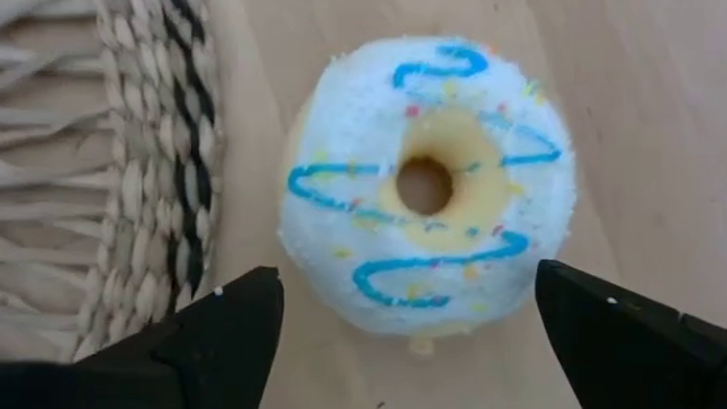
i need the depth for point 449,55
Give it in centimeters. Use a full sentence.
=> Point 449,55 sits 10.3 centimeters from the camera.
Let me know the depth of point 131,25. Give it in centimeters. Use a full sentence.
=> The depth of point 131,25 is 12.3 centimeters.
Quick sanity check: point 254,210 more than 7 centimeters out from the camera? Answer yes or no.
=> Yes.
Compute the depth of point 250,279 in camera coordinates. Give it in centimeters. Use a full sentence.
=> Looking through the camera, point 250,279 is about 9.0 centimeters away.
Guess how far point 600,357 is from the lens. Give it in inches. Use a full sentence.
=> The distance between the lens and point 600,357 is 3.2 inches.
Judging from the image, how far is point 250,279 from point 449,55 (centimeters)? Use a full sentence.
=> A string stretched from point 250,279 to point 449,55 would measure 7.0 centimeters.
